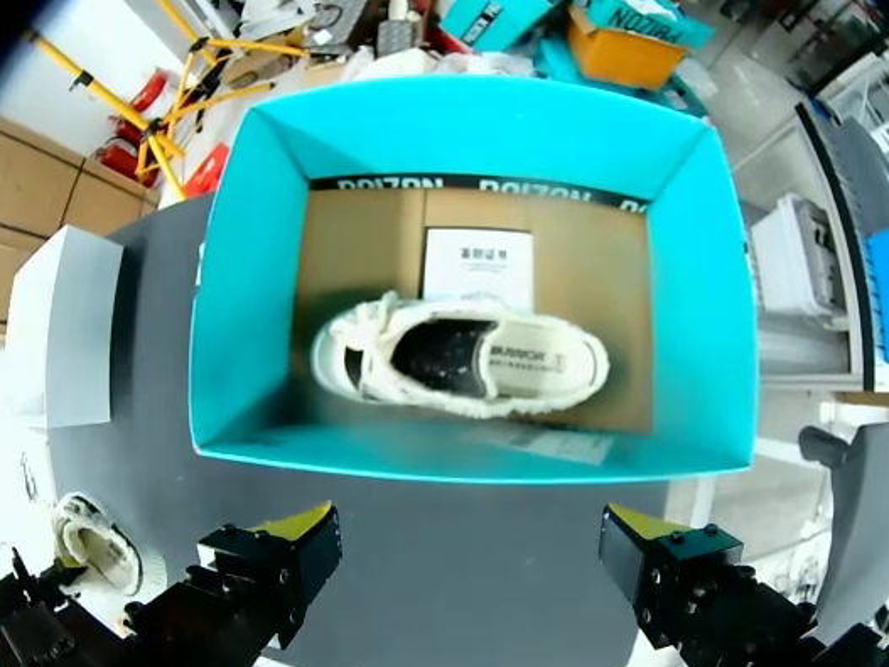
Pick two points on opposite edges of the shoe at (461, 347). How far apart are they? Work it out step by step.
True size ~ 8.7 cm
Edges: (452, 412), (469, 297)
Size in the image = sqrt((469 - 452)**2 + (412 - 297)**2) = 116 px
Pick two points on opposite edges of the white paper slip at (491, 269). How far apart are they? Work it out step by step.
True size ~ 11.0 cm
Edges: (424, 265), (532, 272)
Size in the image = sqrt((532 - 424)**2 + (272 - 265)**2) = 108 px
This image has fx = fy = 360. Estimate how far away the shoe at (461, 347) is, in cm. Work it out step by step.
Depth = focal length * true size / size in the image = 360 * 8.7 / 116 = 27.0 cm
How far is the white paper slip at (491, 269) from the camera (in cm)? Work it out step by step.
Depth = focal length * true size / size in the image = 360 * 11.0 / 108 = 36.7 cm
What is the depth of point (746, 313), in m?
0.20
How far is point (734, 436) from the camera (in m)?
0.21
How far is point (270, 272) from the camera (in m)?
0.29
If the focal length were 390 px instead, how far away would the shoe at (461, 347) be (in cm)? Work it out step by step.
Depth = focal length * true size / size in the image = 390 * 8.7 / 116 = 29.2 cm
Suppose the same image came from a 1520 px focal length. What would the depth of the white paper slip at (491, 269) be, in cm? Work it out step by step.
Depth = focal length * true size / size in the image = 1520 * 11.0 / 108 = 154.8 cm
